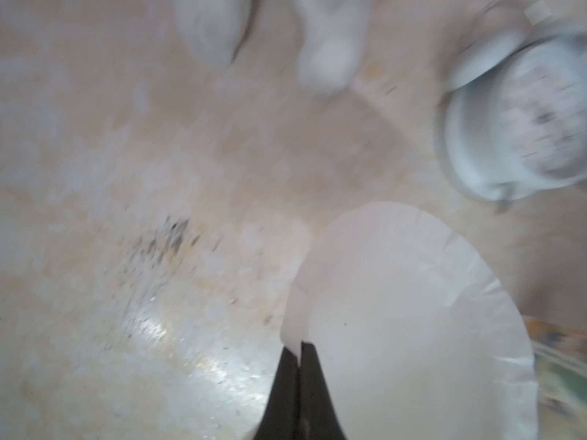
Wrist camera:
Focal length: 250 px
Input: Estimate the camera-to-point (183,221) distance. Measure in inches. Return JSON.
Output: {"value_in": 7.7}
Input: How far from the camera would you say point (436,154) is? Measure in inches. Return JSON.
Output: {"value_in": 8.8}
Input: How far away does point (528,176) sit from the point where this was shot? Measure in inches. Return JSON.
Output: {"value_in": 7.2}
